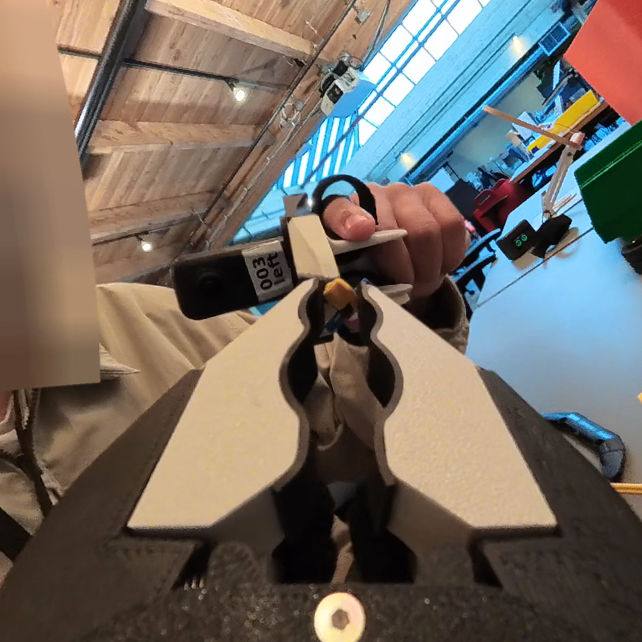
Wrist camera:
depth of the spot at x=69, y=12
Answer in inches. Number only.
113.4

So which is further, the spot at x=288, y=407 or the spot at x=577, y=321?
spot at x=577, y=321

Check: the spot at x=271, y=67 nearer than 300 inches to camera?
yes

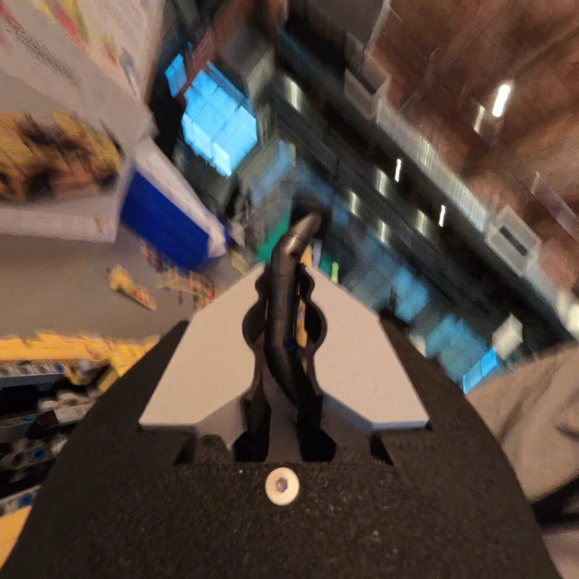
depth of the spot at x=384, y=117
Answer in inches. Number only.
132.0

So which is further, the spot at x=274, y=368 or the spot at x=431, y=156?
spot at x=431, y=156

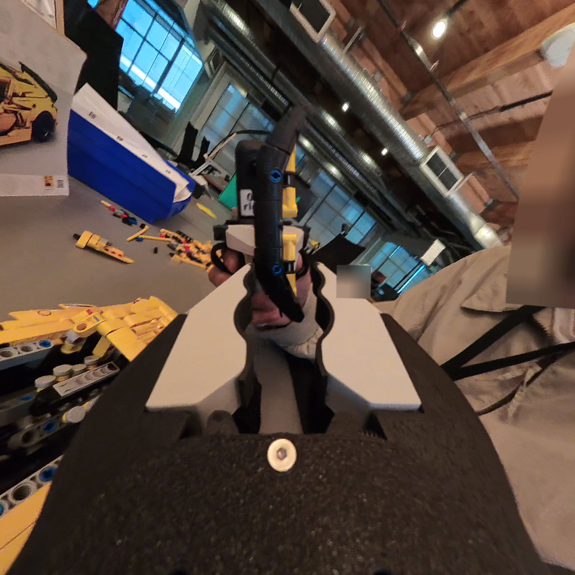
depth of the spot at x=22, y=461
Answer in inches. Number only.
4.5

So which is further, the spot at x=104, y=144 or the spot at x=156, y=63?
spot at x=156, y=63

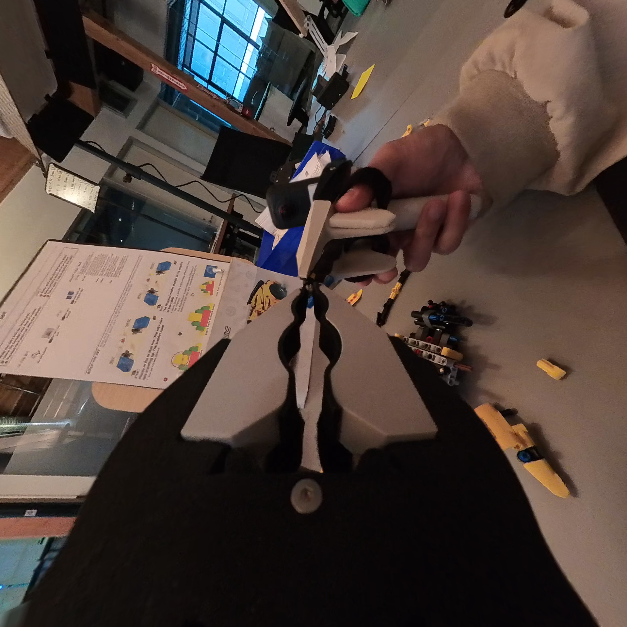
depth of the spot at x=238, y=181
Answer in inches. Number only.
53.9

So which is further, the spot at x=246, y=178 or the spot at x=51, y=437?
spot at x=51, y=437

